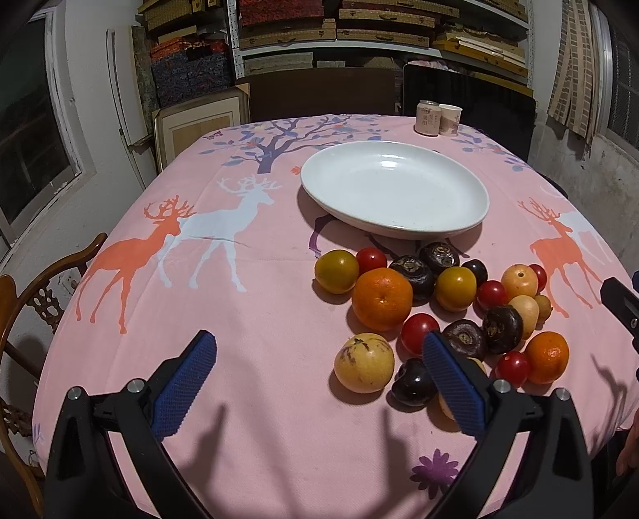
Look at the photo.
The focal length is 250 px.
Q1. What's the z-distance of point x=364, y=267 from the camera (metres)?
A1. 0.220

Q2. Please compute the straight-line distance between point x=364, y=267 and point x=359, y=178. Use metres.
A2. 0.191

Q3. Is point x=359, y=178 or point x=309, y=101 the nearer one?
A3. point x=359, y=178

